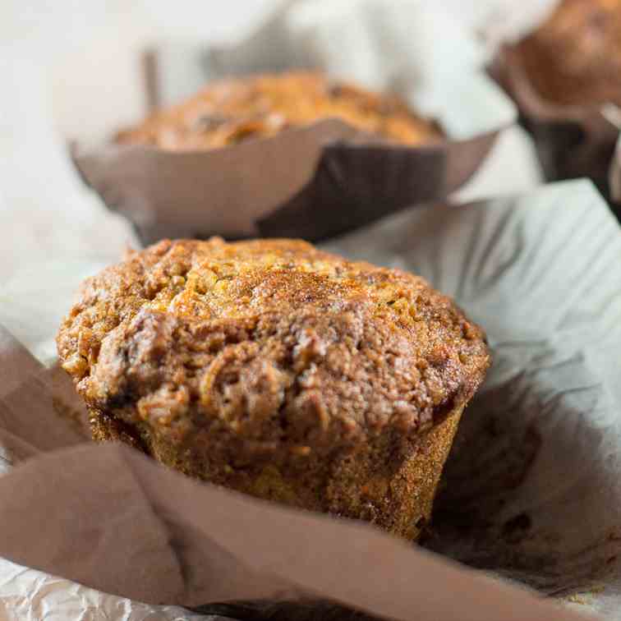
front-most of the muffin in background liner at (276, 181), the muffin at (278, 373) ... muffin
real length of the muffin at (278, 373) (centimeters) ... 6.9
